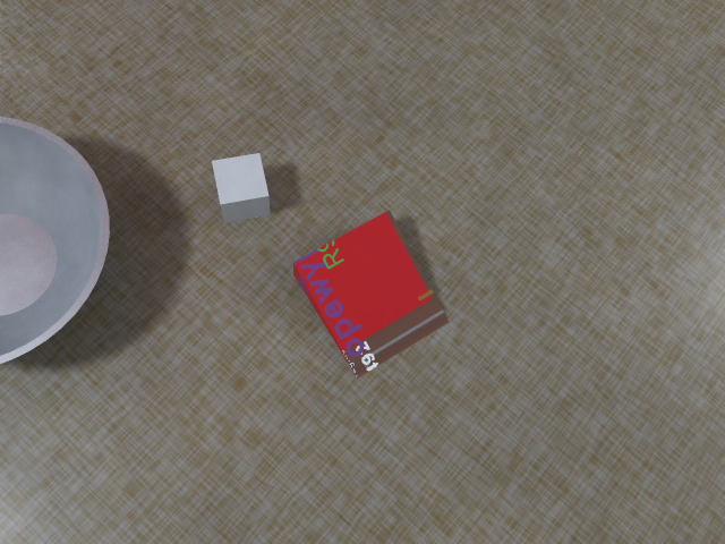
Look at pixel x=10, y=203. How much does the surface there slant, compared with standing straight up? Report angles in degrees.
48
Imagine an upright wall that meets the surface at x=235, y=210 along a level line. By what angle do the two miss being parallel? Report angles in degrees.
0
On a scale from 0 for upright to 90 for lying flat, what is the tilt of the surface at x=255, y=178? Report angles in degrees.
90
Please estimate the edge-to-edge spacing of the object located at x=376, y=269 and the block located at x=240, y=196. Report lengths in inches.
1.6
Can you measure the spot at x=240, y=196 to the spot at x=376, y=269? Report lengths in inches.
3.5
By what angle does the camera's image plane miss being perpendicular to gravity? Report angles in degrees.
19
